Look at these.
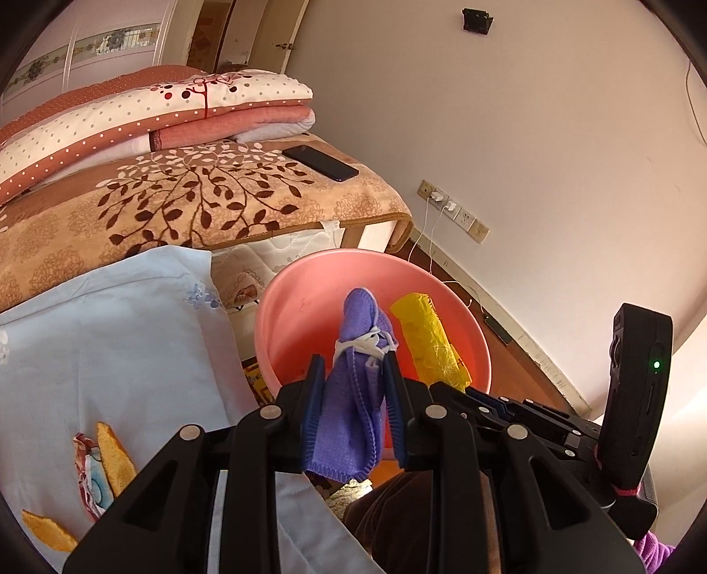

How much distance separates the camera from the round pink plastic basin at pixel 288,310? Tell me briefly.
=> Looks like 28.0 centimeters.
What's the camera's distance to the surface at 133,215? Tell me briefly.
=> Roughly 25.9 centimeters from the viewpoint.
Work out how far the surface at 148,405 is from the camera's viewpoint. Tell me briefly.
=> Close to 15.1 centimeters.
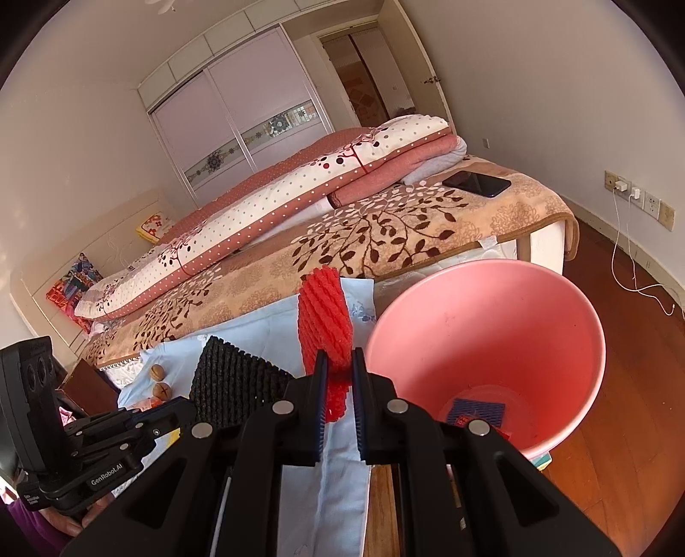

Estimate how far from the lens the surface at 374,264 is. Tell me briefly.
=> About 43.4 centimeters from the camera.
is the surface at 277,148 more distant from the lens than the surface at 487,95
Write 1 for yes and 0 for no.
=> 1
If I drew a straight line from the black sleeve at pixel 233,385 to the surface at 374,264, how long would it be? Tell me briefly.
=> My estimate is 32.0 centimeters.
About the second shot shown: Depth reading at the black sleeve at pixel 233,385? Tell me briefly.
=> The depth is 16.3 centimeters.
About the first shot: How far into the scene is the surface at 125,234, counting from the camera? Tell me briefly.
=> About 24.5 centimeters.
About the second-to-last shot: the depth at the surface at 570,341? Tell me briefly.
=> About 93.7 centimeters from the camera.
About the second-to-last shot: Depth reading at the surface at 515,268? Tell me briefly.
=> Roughly 106.4 centimeters from the viewpoint.
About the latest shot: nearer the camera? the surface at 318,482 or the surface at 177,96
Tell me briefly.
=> The surface at 318,482 is nearer the lens.
